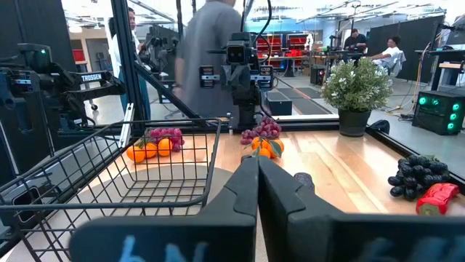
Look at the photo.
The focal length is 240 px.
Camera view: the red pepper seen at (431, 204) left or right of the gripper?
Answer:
Right.
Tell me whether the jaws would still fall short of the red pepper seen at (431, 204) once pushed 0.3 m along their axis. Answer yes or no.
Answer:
No.
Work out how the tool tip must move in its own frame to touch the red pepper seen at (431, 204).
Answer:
0.279 m right, 0.160 m down and 0.183 m forward.
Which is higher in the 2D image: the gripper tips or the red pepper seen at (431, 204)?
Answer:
The gripper tips.
